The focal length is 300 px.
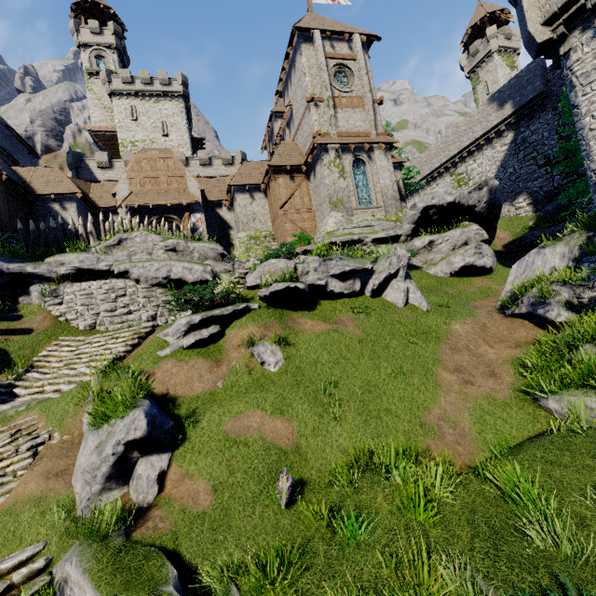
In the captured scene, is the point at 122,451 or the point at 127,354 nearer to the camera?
the point at 122,451

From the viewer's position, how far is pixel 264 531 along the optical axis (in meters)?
5.96

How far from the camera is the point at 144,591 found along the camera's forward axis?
4.54 meters

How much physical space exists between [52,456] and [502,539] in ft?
31.2

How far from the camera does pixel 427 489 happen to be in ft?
21.1

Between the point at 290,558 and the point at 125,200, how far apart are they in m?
25.4

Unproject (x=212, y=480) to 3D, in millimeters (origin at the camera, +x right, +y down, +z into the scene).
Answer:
(-1926, 4135, 6734)

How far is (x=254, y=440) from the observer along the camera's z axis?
299 inches

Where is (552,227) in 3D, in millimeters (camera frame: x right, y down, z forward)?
(16880, -4660, 19750)

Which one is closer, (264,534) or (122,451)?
(264,534)

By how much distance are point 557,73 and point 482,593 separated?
30.9m

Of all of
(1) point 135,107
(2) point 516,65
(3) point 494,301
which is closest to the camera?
(3) point 494,301

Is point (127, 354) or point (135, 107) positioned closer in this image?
point (127, 354)

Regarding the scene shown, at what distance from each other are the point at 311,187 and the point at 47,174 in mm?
20750

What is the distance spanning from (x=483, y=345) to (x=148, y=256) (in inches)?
647

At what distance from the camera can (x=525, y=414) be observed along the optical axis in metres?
8.05

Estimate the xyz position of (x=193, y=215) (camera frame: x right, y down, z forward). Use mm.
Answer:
(-8729, -6867, 24828)

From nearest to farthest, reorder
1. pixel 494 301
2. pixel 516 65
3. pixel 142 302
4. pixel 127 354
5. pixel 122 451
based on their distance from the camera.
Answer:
1. pixel 122 451
2. pixel 127 354
3. pixel 494 301
4. pixel 142 302
5. pixel 516 65

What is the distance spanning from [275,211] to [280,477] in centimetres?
2171

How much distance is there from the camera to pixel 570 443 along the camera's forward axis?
6.57 meters

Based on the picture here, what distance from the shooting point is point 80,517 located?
606cm

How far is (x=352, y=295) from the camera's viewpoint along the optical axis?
1334 cm

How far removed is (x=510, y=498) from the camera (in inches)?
227
